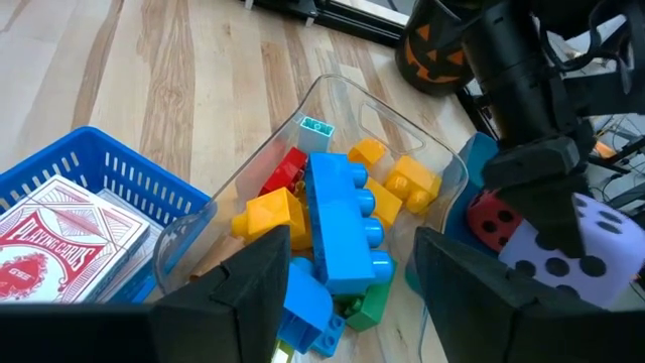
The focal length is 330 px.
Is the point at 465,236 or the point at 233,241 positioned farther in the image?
the point at 465,236

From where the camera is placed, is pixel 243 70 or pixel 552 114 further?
pixel 243 70

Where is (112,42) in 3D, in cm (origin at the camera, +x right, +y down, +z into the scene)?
(-24.2, -16.2, 37.1)

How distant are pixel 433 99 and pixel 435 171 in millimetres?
260

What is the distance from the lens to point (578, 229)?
242 millimetres

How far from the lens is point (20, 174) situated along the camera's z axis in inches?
7.90

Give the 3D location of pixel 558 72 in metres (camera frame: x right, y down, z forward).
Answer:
(0.184, -0.087, 0.252)

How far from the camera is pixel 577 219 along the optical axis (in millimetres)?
239

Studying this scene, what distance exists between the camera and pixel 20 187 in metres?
0.203

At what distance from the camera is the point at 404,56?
1.925ft

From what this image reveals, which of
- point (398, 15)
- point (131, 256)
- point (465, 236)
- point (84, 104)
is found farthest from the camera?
point (398, 15)

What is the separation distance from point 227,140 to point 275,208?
12.9cm

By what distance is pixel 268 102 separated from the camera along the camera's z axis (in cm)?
42.0

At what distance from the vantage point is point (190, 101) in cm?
36.8

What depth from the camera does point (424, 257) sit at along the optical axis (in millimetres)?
96

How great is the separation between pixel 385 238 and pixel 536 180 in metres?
0.172

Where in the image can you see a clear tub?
[333,86]

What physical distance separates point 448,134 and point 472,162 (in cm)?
9.1
